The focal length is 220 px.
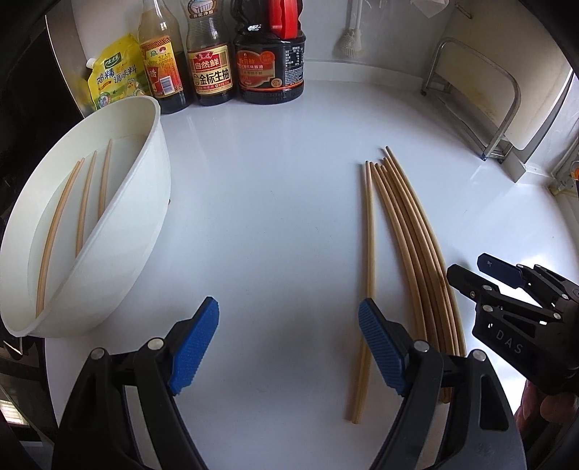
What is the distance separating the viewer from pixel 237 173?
0.211 metres

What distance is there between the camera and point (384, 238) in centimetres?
17.9

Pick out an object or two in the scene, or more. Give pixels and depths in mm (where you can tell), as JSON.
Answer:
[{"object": "white oval tray", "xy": [119, 231], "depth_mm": 108}, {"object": "yellow seasoning pouch", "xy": [112, 72]}, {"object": "cutting board", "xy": [481, 105]}]

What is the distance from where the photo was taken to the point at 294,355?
0.137 meters

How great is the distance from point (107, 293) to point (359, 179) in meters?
0.242

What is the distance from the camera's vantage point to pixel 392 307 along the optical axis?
0.152 metres

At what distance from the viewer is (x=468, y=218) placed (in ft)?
0.630

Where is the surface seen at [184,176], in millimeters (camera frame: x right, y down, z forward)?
(-112, -70, 211)

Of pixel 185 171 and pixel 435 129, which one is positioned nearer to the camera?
pixel 185 171

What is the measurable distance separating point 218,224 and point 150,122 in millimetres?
155

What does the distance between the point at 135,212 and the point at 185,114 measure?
24.3 cm

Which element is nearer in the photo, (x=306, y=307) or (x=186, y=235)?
(x=306, y=307)

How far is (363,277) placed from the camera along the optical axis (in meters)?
0.163

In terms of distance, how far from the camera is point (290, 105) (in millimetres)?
277

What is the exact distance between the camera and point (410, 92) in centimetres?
33.7

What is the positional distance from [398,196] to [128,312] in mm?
268

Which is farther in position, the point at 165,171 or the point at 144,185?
the point at 165,171

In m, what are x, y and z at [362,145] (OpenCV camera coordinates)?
(0.086, -0.114, 0.235)
